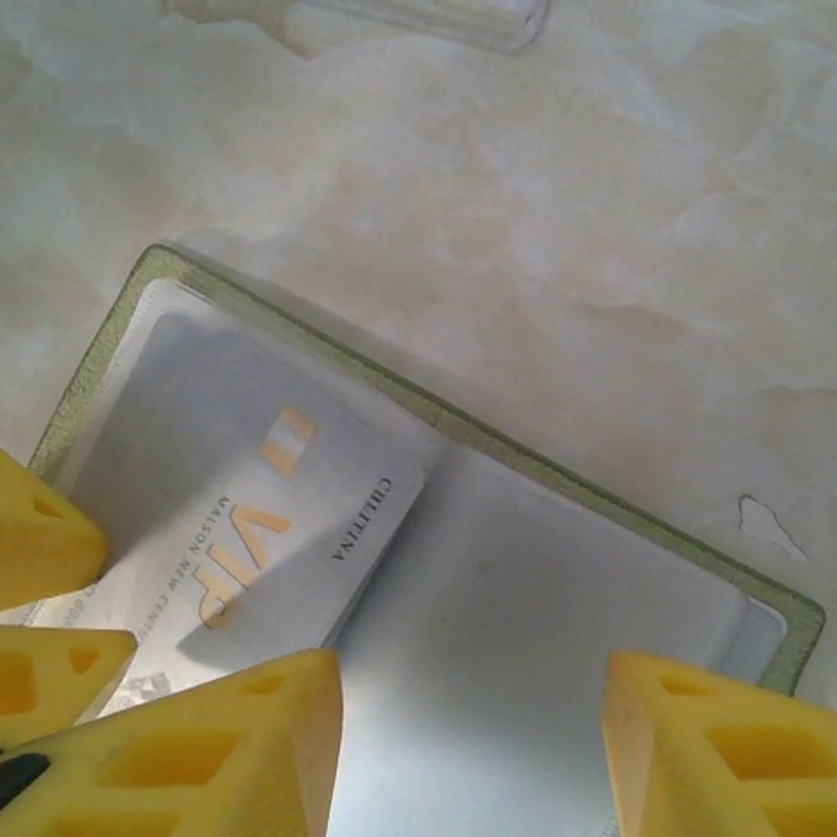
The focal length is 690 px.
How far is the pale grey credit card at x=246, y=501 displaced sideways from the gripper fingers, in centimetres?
left 4.4 centimetres
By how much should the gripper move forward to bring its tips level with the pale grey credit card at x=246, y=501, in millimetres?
45 millimetres
